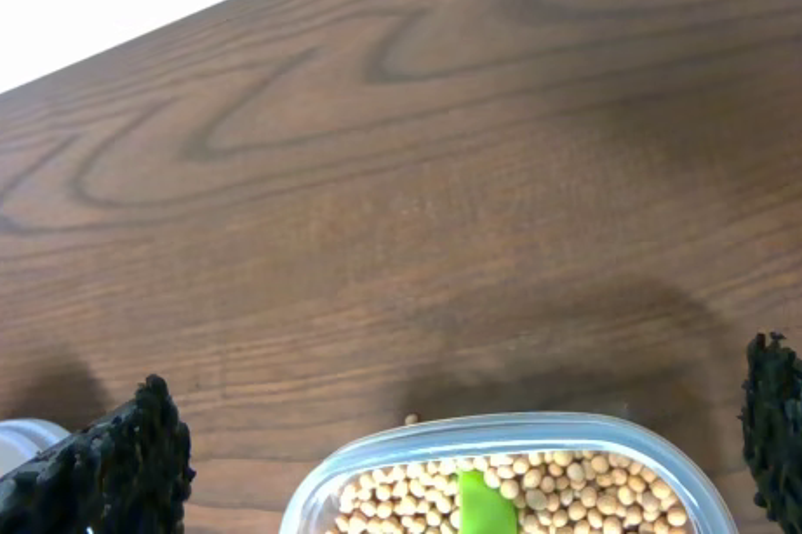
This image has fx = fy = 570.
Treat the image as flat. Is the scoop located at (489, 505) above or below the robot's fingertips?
Below.

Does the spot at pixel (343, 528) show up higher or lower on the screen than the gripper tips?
Lower.

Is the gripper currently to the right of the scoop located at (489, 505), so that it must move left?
No.

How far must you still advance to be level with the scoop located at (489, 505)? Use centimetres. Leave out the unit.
7.8

